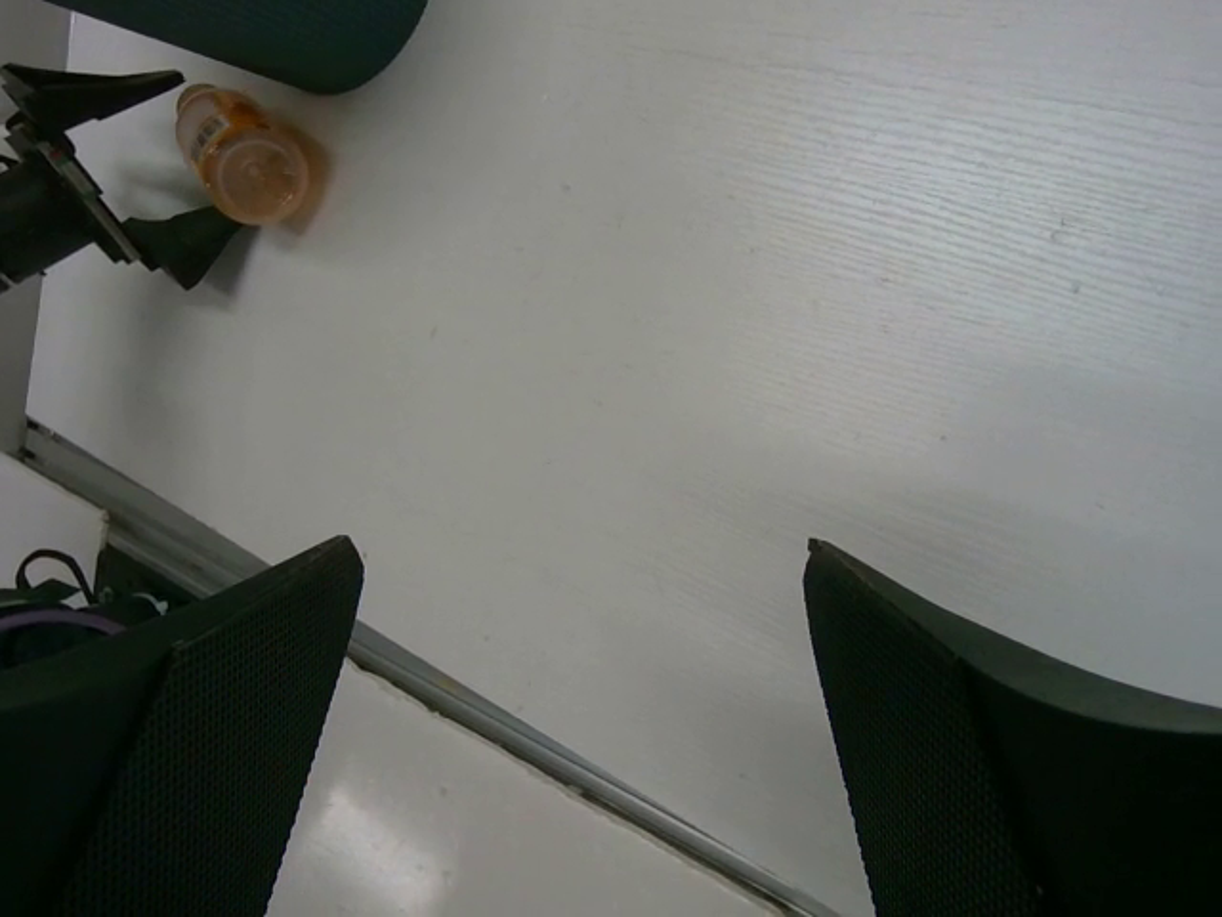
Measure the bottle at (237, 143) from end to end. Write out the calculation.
True span ≈ 9.8 cm
Edge pixels: (198, 85), (286, 217)
Apparent span = √((286 − 198)² + (217 − 85)²) = 159 px
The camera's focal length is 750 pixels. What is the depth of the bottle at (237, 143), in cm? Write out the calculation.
Distance from the camera = focal length × true span / apparent span = 750 × 9.8 / 159 = 46.2 cm
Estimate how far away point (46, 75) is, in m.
0.45
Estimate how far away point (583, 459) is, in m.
0.42
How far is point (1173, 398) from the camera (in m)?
0.29
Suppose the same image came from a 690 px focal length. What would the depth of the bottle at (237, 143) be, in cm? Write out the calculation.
Distance from the camera = focal length × true span / apparent span = 690 × 9.8 / 159 = 42.5 cm
